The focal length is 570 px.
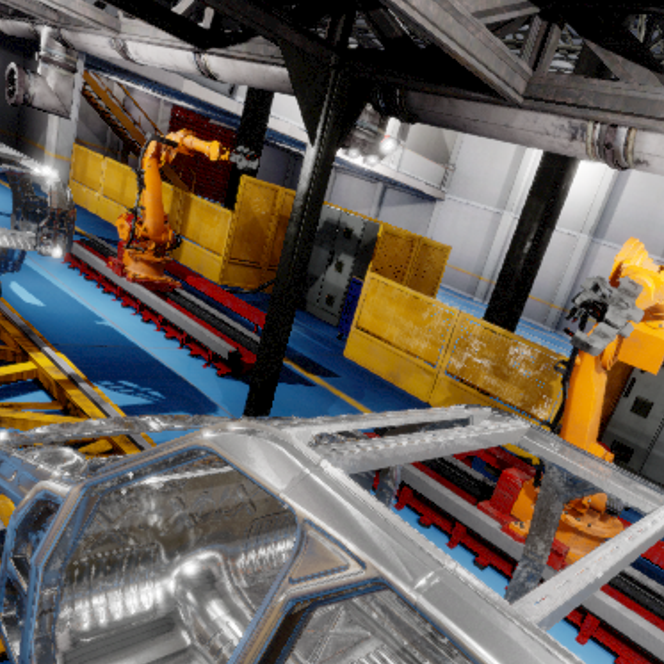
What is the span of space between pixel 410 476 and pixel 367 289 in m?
5.07

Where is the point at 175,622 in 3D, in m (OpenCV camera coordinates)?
(-0.75, 1.40, 2.69)

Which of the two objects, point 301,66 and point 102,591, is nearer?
point 102,591

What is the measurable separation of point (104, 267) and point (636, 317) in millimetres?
8882

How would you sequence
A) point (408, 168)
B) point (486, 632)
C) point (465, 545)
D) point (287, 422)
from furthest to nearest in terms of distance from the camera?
point (408, 168), point (465, 545), point (287, 422), point (486, 632)

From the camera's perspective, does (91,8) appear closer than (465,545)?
No

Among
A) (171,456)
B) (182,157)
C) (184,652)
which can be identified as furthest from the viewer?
(182,157)

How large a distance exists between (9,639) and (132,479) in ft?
3.09

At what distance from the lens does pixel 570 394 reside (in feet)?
12.3

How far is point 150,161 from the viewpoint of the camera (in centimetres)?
870

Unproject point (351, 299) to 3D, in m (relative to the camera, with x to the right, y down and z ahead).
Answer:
(0.43, -0.53, 10.81)

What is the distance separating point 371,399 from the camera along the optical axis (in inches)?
317

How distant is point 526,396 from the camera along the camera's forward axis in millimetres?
7452

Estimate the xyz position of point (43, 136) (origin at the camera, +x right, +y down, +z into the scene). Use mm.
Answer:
(-8164, -5455, 19101)

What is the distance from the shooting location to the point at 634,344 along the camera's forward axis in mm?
3253

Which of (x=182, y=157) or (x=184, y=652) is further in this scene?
(x=182, y=157)

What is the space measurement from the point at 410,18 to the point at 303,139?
790 inches

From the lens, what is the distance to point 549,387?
722cm

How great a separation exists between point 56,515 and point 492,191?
27017mm

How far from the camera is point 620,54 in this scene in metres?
3.51

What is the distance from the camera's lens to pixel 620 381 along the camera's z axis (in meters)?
8.26

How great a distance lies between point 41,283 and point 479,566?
297 inches

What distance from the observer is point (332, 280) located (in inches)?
480
